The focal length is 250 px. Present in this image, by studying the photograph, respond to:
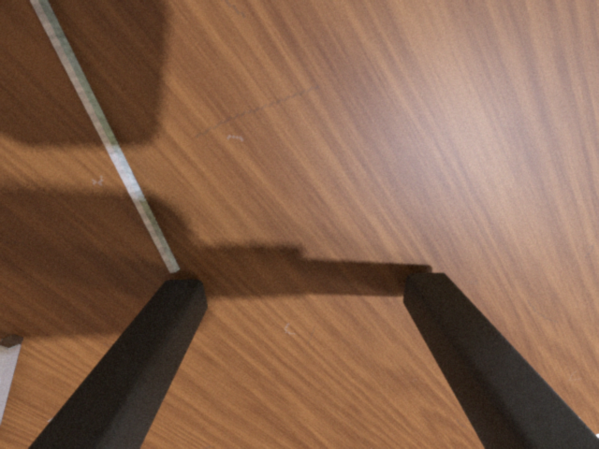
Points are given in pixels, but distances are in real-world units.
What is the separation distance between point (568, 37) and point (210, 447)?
195 millimetres

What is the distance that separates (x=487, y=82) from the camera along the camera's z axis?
63 millimetres

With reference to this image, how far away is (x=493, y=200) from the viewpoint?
0.246ft

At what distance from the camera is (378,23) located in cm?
5.7

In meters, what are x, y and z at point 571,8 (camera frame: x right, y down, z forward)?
(0.061, -0.049, 0.057)

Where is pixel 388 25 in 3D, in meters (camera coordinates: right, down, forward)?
(0.020, -0.045, 0.058)

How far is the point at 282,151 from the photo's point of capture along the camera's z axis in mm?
68

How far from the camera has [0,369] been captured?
0.090 m

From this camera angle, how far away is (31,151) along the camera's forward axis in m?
0.066

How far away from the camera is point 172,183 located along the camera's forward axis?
7.1 cm

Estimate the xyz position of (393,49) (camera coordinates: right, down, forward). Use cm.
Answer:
(2.2, -4.1, 5.9)

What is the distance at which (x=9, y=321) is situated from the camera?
89 millimetres

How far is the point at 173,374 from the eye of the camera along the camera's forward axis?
0.062 m
